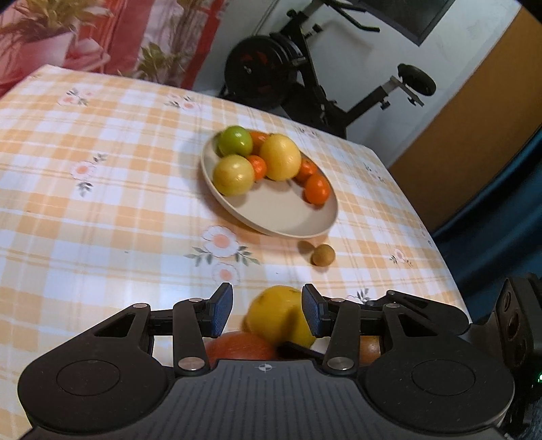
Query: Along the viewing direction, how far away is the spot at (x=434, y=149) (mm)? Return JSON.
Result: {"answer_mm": 725}
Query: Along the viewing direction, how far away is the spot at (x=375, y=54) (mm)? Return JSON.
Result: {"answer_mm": 1069}
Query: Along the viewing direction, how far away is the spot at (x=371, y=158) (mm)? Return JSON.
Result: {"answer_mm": 621}
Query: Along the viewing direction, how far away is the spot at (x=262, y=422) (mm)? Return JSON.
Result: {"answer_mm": 41}
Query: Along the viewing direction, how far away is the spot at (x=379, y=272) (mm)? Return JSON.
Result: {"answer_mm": 338}
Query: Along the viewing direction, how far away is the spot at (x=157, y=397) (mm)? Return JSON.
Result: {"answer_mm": 45}
